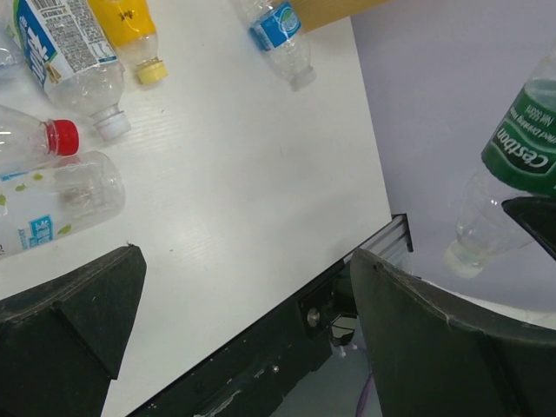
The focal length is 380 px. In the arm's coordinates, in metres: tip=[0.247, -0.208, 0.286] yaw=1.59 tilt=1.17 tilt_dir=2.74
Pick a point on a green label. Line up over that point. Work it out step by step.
Green label: at (552, 148)
Going straight down, the gripper lands at: (49, 251)
Offset right in the image ≈ 0.182 m
Offset up in the image ≈ 0.065 m
Image right, in the arm's axes = (cos(yaw), sin(yaw)) = (cos(1.59), sin(1.59)) = (-0.019, 1.000)
Image up, in the arm's axes = (-sin(yaw), cos(yaw)) = (-1.000, -0.019)
Move = offset right × image right + offset up × image up = 0.182 × (-0.019, 1.000) + 0.065 × (-1.000, -0.019) = (-0.068, 0.181) m
Target = tip + move = (0.247, -0.208) + (-0.068, 0.181) = (0.179, -0.027) m
Length of the move = √((-0.068)² + 0.181²) = 0.193 m
Lined up already (within 0.02 m)? 0.193 ≥ 0.02, so no
